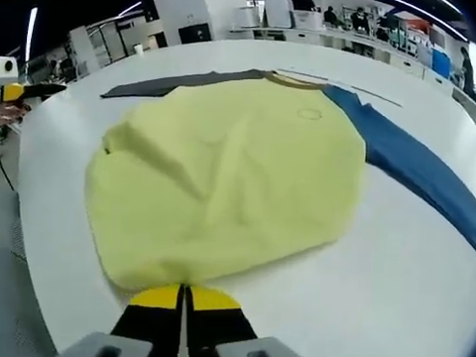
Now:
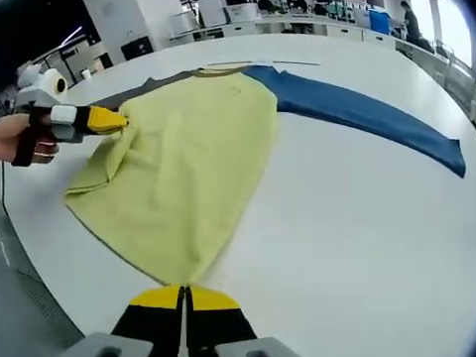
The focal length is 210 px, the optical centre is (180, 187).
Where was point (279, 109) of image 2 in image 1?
[367, 159]
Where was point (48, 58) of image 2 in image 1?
[102, 26]
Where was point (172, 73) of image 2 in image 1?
[239, 69]
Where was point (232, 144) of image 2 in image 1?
[316, 197]
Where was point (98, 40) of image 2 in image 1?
[156, 17]
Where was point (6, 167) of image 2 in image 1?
[34, 131]
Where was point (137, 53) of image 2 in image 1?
[194, 38]
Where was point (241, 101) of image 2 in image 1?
[325, 132]
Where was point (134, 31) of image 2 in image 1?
[194, 16]
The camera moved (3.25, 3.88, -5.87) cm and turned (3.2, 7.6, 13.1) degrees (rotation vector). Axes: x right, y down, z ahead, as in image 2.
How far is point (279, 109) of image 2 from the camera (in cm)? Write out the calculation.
Match in image 1: (367, 159)
Lens distortion: too large to triangulate
Estimated depth ≈ 23.6 cm
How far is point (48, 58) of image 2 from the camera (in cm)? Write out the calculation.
Match in image 1: (102, 26)
Lens distortion: too large to triangulate
Estimated depth ≈ 399.7 cm
